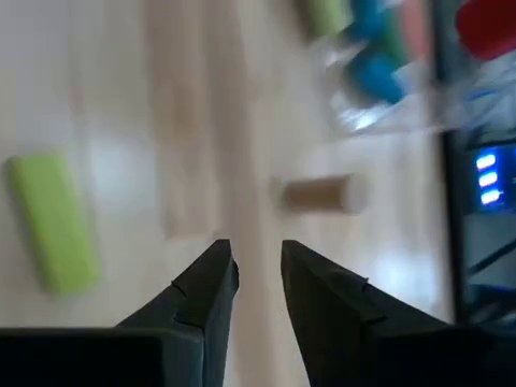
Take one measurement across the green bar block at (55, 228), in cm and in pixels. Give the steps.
Physical size ~ 7.5 cm
Opposite edges: (32, 155), (76, 291)
Size in the image = sqrt((76 - 32)**2 + (291 - 155)**2) = 143 px
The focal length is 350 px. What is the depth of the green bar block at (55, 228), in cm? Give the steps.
Depth = focal length * physical size / size in the image = 350 * 7.5 / 143 = 18.4 cm
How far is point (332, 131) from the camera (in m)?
0.34
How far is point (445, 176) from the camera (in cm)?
46.8
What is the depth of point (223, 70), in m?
0.26
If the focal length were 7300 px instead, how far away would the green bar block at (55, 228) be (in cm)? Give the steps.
Depth = focal length * physical size / size in the image = 7300 * 7.5 / 143 = 382.9 cm
